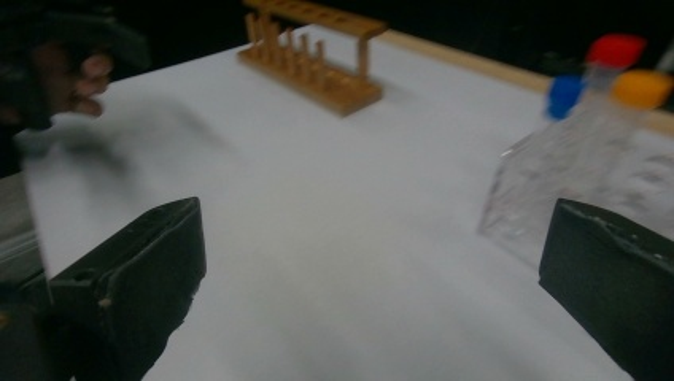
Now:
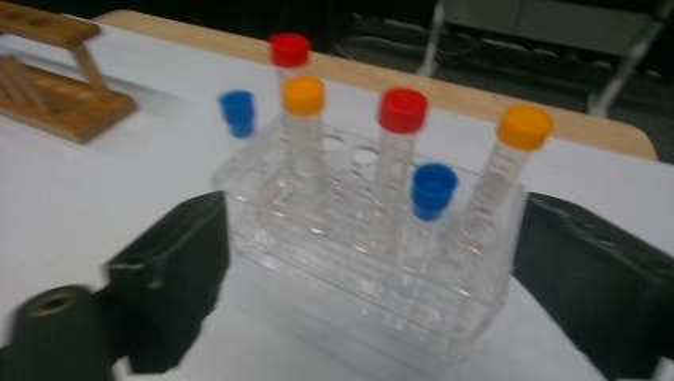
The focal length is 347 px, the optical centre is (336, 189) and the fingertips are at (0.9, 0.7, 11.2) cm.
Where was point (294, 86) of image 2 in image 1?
[629, 81]
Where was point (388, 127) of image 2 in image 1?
out of view
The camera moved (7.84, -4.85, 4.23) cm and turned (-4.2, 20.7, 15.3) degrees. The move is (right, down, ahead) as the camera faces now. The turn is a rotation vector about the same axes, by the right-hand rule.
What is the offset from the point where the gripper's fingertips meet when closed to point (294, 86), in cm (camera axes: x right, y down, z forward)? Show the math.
Match in image 1: (629, 81)
Lens distortion: small
Without the rotation = (629, 81) rotated by (4.2, -20.7, -15.3) degrees = (432, 27)
Shift in x = 432 − 294 = 138 px
Pixels from centre = 432 − 336 = 96 px
Depth = (focal length × move right − pixels from centre × move ahead) ÷ shift = (347 × 7.84 − 96 × 4.23) ÷ 138 = (2720.48 − 406.08) ÷ 138 = 2314.4 ÷ 138 = 16.8 cm
Right of the camera = (x − centre x) × depth ÷ focal length = (294 − 336) × 16.8 ÷ 347 = -2.0 cm
Down from the camera = (y − centre y) × depth ÷ focal length = (86 − 189) × 16.8 ÷ 347 = -5.0 cm
Offset = (right, down, depth) − fingertips = (-2.0, -5.0, 16.8) − (0.9, 0.7, 11.2) = (-2.9, -5.7, 5.6) cm
If I closed now, would that point be between the fingertips? no
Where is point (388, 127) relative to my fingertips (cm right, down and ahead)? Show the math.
Match in image 1: out of view, so can't triangulate
Depth ≈ 14.5 cm
Right of the camera = (x − centre x) × depth ÷ focal length = (388 − 336) × 14.5 ÷ 347 = 2.2 cm
Down from the camera = (y − centre y) × depth ÷ focal length = (127 − 189) × 14.5 ÷ 347 = -2.6 cm
Offset = (right, down, depth) − fingertips = (2.2, -2.6, 14.5) − (0.9, 0.7, 11.2) = (1.3, -3.3, 3.3) cm
If I closed now, would that point be between the fingertips? no
